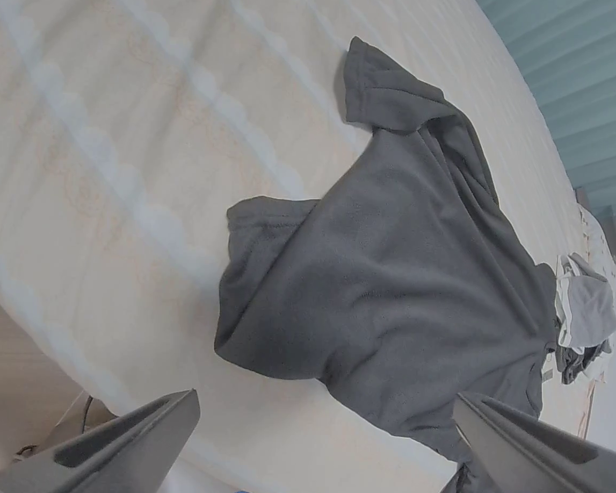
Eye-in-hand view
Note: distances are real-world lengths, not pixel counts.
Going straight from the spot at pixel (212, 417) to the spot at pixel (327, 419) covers 3 in.
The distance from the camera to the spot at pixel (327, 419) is 6 in.
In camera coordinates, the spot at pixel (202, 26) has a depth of 6 in.
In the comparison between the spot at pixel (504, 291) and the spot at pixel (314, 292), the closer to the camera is the spot at pixel (314, 292).
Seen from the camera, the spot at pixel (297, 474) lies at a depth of 6 in.
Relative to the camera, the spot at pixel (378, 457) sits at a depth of 7 in.
